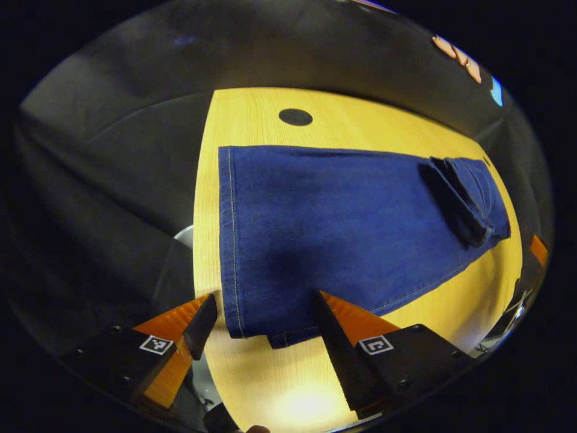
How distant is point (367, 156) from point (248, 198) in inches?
7.13

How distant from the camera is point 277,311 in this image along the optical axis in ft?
0.473

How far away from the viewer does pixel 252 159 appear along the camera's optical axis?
0.199 m

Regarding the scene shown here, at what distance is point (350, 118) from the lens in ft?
0.952

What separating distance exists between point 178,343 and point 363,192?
234mm

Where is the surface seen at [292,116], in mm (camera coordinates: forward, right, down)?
(262, 10, -175)

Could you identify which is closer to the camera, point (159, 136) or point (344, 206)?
point (344, 206)

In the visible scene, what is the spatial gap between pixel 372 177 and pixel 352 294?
0.163 metres

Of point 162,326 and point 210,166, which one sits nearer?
point 162,326

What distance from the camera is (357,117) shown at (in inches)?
11.72

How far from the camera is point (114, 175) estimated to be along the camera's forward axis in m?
0.308

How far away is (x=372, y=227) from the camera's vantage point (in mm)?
199

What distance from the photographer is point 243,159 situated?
0.644 ft

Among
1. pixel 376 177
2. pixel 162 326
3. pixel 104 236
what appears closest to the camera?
pixel 162 326

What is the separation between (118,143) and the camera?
25.3cm

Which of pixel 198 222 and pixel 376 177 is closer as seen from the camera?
pixel 198 222

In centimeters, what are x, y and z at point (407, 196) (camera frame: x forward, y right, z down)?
(23.4, 16.9, -3.2)

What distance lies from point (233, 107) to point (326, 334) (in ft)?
1.126

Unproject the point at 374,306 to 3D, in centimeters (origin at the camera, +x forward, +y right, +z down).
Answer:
(16.1, 9.0, 10.1)

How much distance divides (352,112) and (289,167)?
0.745ft

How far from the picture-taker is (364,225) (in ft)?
0.650

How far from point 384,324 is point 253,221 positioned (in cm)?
14.4

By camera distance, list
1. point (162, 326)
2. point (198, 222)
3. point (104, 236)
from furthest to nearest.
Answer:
point (104, 236)
point (198, 222)
point (162, 326)
